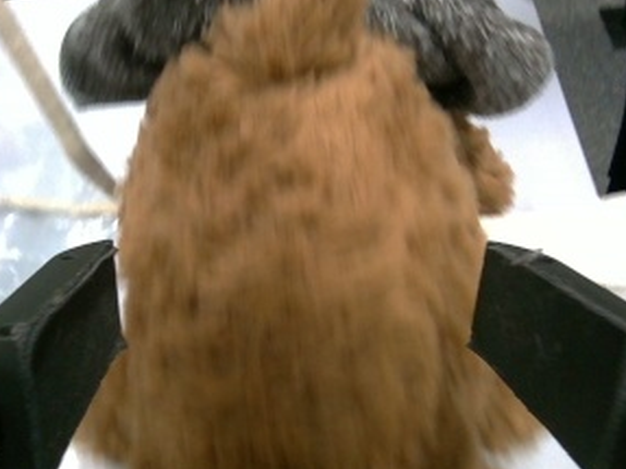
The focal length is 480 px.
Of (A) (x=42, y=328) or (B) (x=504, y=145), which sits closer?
(A) (x=42, y=328)

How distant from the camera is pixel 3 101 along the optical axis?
0.356 metres

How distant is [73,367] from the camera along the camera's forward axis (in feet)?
0.236

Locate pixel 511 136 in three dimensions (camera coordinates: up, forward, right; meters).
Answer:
(0.058, 0.295, 0.116)

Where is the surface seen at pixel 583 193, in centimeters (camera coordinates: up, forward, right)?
(2.2, 26.9, 14.2)

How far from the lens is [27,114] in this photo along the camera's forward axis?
1.129ft

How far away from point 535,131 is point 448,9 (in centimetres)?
15.2

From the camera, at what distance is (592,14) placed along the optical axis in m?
1.342

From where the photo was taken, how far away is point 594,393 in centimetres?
7.3

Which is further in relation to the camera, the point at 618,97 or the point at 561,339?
the point at 618,97

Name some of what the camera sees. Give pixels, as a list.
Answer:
- brown plush cloth [299,269]

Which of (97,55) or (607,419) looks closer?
(607,419)

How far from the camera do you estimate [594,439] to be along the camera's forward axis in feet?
0.238

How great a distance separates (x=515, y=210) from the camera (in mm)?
267

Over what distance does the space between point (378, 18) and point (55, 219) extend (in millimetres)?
233

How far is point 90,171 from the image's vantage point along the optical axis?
0.727 ft

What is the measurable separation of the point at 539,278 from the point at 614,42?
147.6 cm
